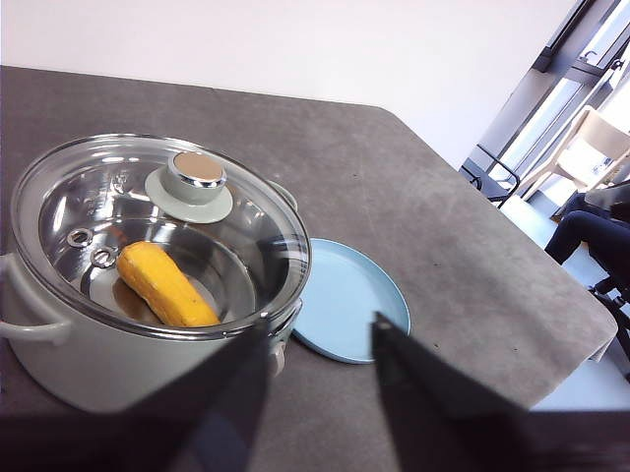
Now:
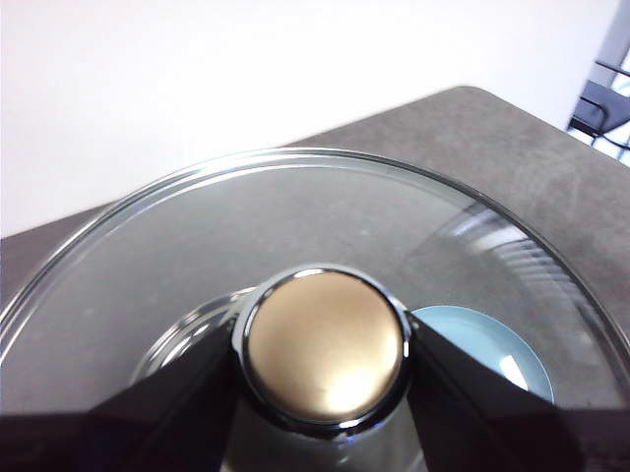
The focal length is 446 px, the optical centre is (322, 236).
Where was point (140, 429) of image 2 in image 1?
on the gripper
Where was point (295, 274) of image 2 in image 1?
moved
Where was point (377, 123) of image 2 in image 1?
[305, 105]
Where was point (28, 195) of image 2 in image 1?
out of view
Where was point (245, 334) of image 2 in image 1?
moved
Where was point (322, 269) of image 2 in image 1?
moved
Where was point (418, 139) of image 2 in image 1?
[337, 129]
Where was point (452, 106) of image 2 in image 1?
[369, 118]
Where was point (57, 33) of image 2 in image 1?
out of view
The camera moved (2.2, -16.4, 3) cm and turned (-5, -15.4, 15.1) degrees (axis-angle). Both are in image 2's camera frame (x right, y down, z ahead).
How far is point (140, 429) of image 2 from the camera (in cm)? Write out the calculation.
In image 1: it moves with the camera, so can't triangulate
Estimated depth: about 7.1 cm
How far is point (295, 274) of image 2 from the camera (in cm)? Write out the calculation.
In image 1: it moved, so can't triangulate
Estimated depth: about 10.8 cm
